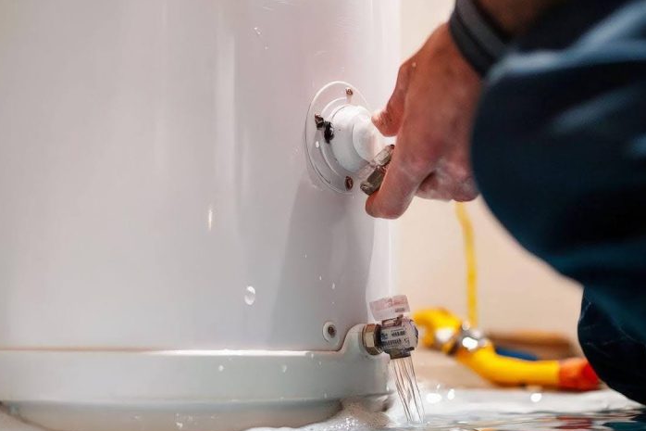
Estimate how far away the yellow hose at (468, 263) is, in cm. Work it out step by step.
Endpoints: (462, 203), (476, 327)
Physical span ~ 19.6 cm
Span in the image = sqrt((476 - 462)**2 + (327 - 203)**2) = 125 px
Focal length ~ 800 px
Distance = focal length * physical span / span in the image = 800 * 19.6 / 125 = 125.4 cm
